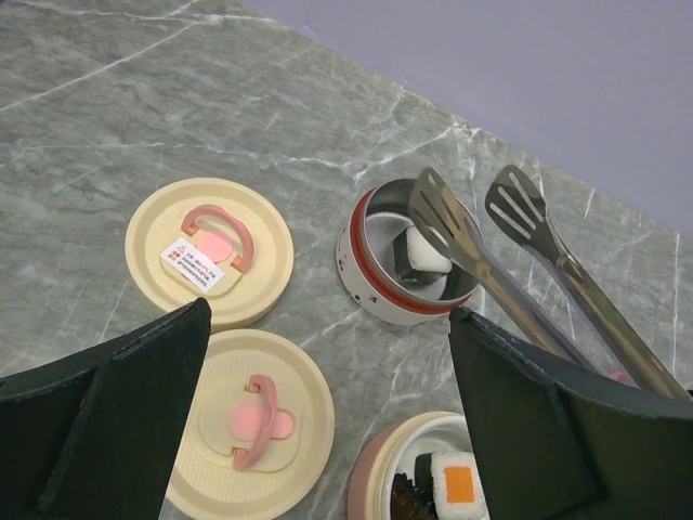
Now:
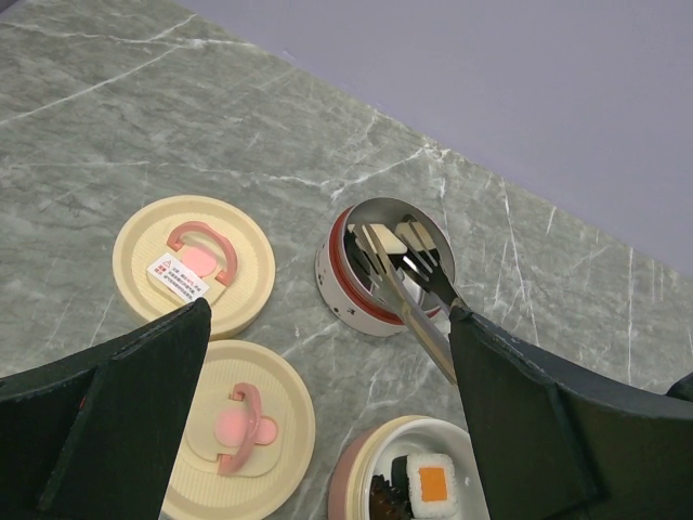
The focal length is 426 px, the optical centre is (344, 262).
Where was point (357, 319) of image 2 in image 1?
[380, 307]
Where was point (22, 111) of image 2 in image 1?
[35, 92]
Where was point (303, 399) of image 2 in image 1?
[322, 391]
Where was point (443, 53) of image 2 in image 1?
[474, 23]
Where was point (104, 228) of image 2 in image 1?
[118, 212]
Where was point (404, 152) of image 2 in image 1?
[431, 131]
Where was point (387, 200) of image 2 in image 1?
[412, 183]
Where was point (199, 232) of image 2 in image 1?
[215, 216]
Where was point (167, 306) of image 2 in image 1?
[181, 293]
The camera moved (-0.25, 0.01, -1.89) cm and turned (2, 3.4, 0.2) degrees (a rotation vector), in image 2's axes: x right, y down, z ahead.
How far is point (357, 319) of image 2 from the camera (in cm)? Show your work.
Same point in image 1: (380, 307)
Lens distortion: small
Corrected for the turn = (380, 307) rotated by (-2, -3.4, -0.2) degrees = (355, 322)
Disparity in y = 322 - 319 = 3 px, too small to triangulate
Estimated depth: about 34.1 cm
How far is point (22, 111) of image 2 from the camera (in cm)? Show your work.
Same point in image 1: (35, 92)
Lens distortion: small
Corrected for the turn = (35, 92) rotated by (-2, -3.4, -0.2) degrees = (-1, 103)
Disparity in x = -1 - 22 = -23 px
Pixels from centre = -1 - 344 = -345 px
Depth = (focal length * move right - pixels from centre * move ahead) / disparity = (426 * (-0.25) - (-345) * (-1.89)) / (-23) = (-106.5 - 652.05) / (-23) = -758.55 / (-23) = 33.0 cm
